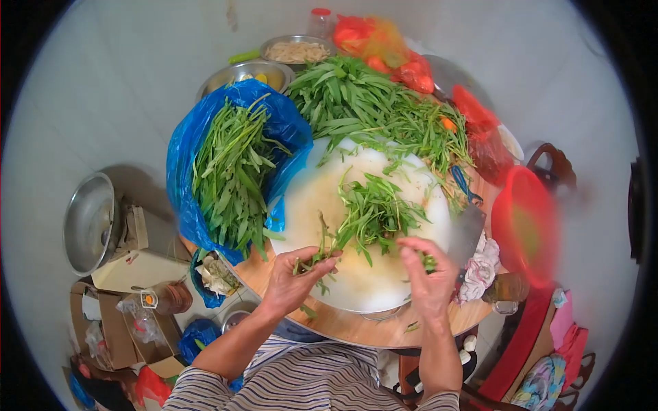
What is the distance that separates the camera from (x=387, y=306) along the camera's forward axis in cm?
38.0

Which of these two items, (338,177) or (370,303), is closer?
(370,303)

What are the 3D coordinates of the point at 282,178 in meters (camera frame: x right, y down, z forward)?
(-0.083, -0.066, 0.437)

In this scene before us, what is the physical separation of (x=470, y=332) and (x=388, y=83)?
39.91 inches

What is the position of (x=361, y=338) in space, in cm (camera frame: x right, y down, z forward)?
(8.4, 27.1, 37.9)

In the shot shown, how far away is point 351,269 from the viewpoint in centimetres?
40.1

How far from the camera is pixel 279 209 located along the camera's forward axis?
434 mm

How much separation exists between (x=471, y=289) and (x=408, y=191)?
294mm

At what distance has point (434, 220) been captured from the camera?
445mm

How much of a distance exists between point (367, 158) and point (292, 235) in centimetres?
26.0

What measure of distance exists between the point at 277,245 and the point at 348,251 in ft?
0.46

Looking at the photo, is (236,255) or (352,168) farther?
(352,168)

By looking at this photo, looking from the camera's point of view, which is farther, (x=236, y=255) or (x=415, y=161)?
(x=415, y=161)

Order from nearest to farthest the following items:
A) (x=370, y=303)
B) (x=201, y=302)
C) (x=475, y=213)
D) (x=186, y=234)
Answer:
(x=186, y=234), (x=370, y=303), (x=475, y=213), (x=201, y=302)

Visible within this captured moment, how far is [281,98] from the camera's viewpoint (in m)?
0.39

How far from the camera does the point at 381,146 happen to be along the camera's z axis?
50.6cm

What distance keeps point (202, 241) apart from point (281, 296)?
0.19m

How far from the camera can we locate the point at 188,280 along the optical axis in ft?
3.37

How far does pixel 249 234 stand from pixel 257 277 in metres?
0.09

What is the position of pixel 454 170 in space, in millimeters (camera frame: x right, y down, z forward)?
(388, -117, 524)

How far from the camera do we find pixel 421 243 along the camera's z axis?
0.25m

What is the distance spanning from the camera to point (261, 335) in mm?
296

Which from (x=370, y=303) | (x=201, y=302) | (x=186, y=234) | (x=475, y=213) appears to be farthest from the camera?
(x=201, y=302)
